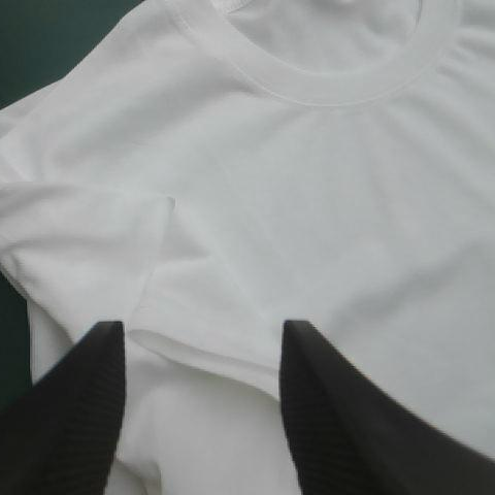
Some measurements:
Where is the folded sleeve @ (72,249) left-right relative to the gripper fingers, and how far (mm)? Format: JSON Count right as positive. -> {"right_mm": -68}
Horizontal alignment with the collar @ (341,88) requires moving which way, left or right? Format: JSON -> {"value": "right"}
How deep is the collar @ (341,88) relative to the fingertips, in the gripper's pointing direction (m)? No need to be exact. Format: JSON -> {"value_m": 0.20}
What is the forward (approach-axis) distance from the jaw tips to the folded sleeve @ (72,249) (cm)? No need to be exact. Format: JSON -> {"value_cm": 15}
